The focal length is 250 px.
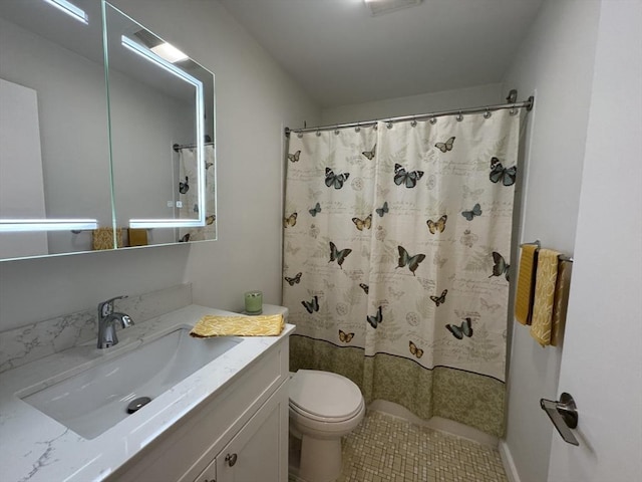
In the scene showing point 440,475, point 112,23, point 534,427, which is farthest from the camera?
point 440,475

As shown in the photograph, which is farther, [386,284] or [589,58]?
[386,284]

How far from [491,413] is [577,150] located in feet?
5.09

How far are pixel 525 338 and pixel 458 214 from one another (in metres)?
0.75

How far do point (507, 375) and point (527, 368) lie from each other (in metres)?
0.35

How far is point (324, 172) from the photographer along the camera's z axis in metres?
1.91

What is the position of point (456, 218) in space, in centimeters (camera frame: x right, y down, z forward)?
(85, -14, 158)

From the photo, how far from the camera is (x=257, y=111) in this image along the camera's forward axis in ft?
5.40

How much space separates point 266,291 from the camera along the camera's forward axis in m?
1.87

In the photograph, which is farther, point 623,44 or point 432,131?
point 432,131

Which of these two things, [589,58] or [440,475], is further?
[440,475]

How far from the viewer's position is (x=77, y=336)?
87 centimetres

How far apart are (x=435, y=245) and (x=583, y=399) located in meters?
1.13

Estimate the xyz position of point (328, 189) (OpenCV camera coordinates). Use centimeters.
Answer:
(6, -39, 190)

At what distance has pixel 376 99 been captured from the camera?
2.36 meters

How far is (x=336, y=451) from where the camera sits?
138cm

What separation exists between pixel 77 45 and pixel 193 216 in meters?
0.67

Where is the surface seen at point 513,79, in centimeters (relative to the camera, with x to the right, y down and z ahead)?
(128, -108, 170)

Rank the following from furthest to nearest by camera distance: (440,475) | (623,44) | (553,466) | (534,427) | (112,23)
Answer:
(440,475) → (534,427) → (112,23) → (553,466) → (623,44)

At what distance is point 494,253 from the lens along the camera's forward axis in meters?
1.52

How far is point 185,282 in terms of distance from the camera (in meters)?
1.25

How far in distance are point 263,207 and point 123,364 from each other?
44.9 inches

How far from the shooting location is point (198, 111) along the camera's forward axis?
1215 mm
